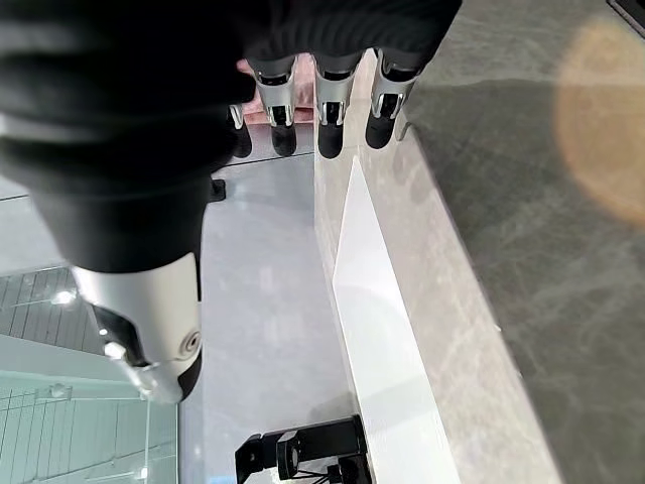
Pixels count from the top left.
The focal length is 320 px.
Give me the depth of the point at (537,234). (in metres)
Approximately 0.102 m
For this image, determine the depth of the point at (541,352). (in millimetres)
Approximately 89 mm
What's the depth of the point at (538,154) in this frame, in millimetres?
Approximately 115 mm
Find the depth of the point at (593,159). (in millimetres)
Approximately 113 mm
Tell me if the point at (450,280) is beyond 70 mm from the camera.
Yes
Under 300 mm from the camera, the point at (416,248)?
Yes
